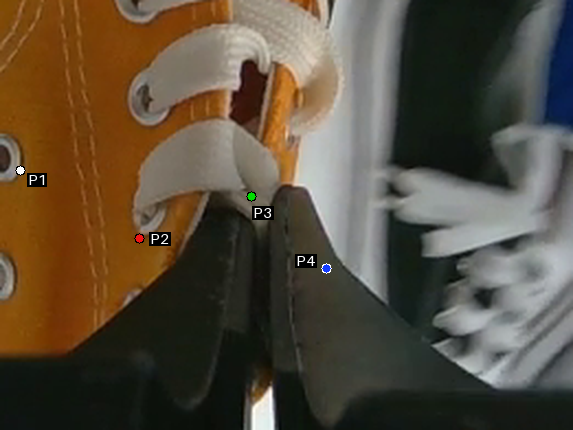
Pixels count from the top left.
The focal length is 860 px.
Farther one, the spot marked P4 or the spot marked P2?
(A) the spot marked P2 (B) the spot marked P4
(A)
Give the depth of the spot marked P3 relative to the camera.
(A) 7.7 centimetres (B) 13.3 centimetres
(B)
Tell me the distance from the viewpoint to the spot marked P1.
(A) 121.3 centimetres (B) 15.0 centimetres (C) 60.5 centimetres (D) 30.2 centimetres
(B)
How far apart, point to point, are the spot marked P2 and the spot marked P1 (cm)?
2.6 centimetres
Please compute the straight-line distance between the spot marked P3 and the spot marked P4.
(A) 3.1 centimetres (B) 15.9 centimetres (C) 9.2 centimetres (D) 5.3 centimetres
(A)
